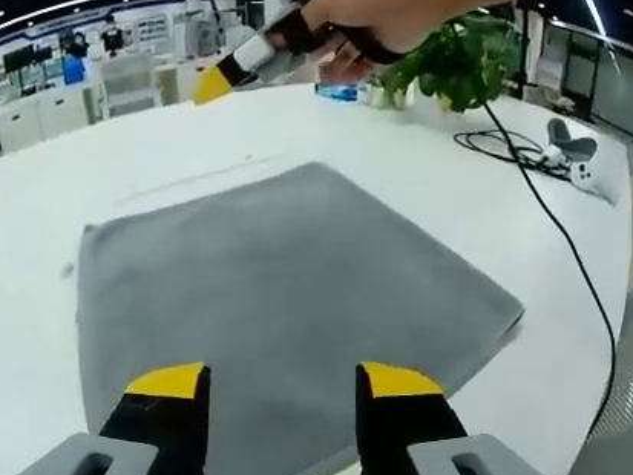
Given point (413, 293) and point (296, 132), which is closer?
point (413, 293)

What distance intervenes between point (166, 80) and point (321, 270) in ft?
8.636

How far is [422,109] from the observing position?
917 mm

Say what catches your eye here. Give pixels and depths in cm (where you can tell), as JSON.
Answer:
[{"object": "black cable", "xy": [589, 282]}, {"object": "potted green plant", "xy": [460, 54], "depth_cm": 62.4}, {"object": "grey towel", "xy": [276, 291], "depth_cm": 28.5}]

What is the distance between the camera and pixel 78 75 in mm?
2200

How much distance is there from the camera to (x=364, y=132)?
0.675 meters

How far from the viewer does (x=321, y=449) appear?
170mm

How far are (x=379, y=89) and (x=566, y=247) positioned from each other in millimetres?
669

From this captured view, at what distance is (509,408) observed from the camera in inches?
7.28

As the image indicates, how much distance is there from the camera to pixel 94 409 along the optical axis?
16.6 cm

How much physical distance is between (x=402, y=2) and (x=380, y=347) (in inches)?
10.30

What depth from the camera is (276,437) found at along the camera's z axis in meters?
0.175

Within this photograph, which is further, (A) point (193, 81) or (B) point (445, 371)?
(A) point (193, 81)

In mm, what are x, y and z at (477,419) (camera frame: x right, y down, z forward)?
(114, 129, 182)

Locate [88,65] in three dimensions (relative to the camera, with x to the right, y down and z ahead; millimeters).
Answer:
(-2075, -1555, 2103)

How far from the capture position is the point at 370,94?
2.875 feet

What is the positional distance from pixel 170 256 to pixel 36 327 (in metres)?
0.165

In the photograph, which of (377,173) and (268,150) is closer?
(377,173)
